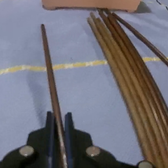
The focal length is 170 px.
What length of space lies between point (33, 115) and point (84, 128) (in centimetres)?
4.0

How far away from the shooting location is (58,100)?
5.39 inches

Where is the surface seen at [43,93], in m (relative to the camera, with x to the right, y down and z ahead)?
(-0.034, 0.008, 0.138)

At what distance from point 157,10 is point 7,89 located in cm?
28.7

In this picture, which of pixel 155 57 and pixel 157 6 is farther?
pixel 157 6

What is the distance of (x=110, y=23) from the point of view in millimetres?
212

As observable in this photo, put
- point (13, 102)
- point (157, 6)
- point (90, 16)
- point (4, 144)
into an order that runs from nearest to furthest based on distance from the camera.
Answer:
point (4, 144), point (13, 102), point (90, 16), point (157, 6)

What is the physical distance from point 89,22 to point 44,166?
178 mm

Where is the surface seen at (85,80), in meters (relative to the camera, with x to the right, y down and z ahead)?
(0.002, -0.003, 0.154)

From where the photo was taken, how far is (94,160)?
0.246 feet

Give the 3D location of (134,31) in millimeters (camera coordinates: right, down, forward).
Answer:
(70, -70, 216)

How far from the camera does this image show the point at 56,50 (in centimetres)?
16.9

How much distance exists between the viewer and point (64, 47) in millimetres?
174

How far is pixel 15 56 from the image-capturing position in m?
0.155

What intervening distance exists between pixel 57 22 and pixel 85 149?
162mm

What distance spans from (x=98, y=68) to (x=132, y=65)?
0.038 meters

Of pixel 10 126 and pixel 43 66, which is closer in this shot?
pixel 10 126

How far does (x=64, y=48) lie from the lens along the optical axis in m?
0.174

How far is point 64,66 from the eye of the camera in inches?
6.26

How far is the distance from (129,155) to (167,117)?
0.175 ft

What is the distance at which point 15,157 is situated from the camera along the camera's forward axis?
0.072 meters

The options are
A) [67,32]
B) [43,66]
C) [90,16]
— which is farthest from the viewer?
[90,16]

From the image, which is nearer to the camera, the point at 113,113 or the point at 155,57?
the point at 113,113
